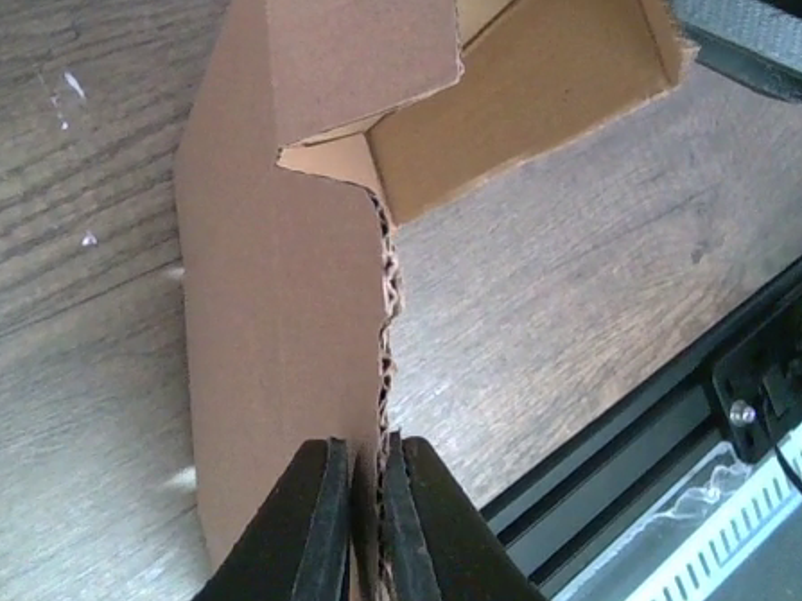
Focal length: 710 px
Q1. How far away from the viewer does the box near column 449, row 9 sit, in centimeters?
A1. 10.8 cm

Q2. Would you say the box near column 449, row 9 is left or right of the gripper?
A2. right

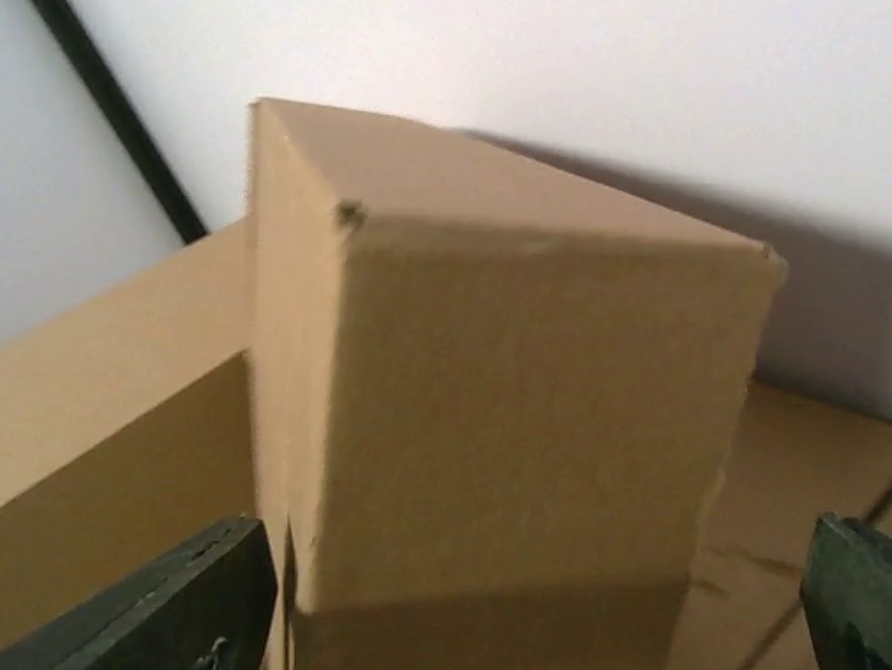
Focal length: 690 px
Q3. How far away from the viewer does the box near column 110, row 416 sit, in centimeters?
A3. 23.9 cm

Q4. Would you say the box near column 110, row 416 is left or right of the gripper?
A4. left

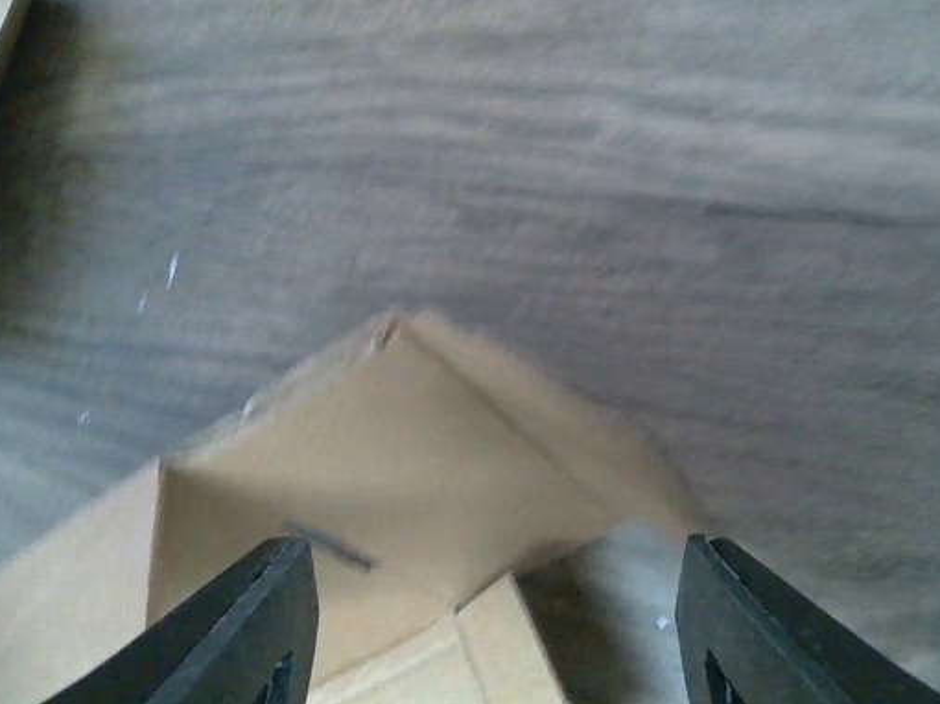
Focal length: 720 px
Q5. How far away from the viewer does the paper box near column 441, row 644 sit, in centimeters?
A5. 18.1 cm

Q6. Would you say the paper box near column 441, row 644 is left or right of the gripper?
A6. left

